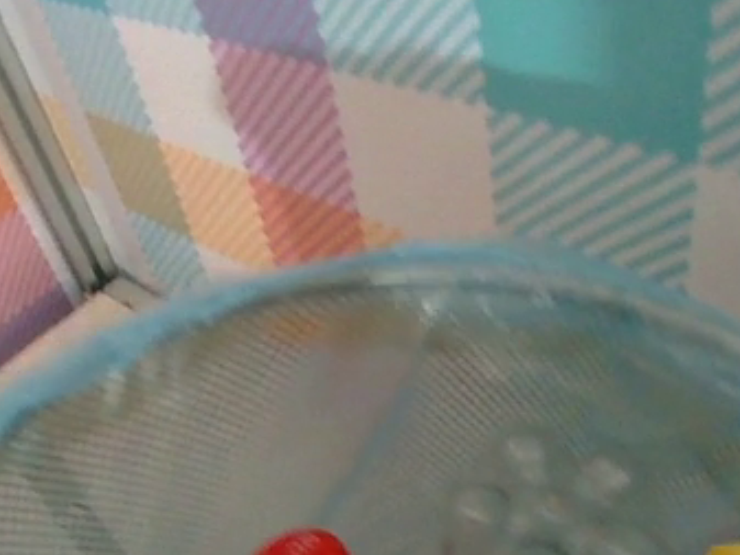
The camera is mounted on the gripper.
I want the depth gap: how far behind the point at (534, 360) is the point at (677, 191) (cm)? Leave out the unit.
7.6
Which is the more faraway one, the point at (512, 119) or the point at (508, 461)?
point at (512, 119)
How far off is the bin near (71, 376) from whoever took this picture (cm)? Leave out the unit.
22.9
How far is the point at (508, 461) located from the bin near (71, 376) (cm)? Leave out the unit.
12.4
